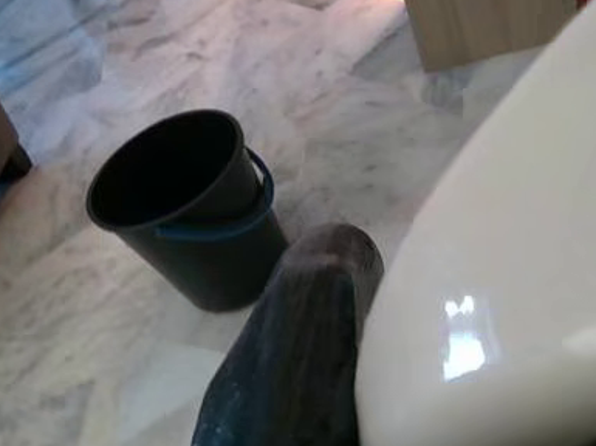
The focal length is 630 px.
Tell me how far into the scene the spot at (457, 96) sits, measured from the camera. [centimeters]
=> ~130.9 centimeters
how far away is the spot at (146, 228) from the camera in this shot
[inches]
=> ~37.6 inches
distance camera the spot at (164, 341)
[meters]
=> ~1.165 meters
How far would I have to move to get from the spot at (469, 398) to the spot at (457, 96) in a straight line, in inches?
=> ~51.9 inches
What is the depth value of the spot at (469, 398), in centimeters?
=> ~6.2 centimeters
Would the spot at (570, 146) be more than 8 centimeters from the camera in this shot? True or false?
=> false
